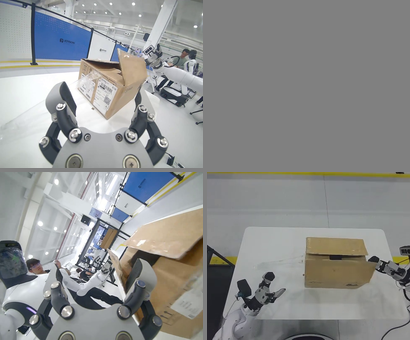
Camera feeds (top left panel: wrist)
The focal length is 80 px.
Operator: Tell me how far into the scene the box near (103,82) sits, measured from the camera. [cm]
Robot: 28.5
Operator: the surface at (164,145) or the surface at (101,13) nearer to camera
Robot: surface at (164,145)
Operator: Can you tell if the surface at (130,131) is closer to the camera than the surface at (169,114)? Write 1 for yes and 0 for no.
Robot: 1
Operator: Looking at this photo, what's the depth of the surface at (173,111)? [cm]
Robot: 187.4
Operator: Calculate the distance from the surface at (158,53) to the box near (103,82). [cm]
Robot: 35.8
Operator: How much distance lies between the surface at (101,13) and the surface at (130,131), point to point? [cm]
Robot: 764.1
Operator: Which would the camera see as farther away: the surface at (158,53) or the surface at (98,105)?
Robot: surface at (158,53)
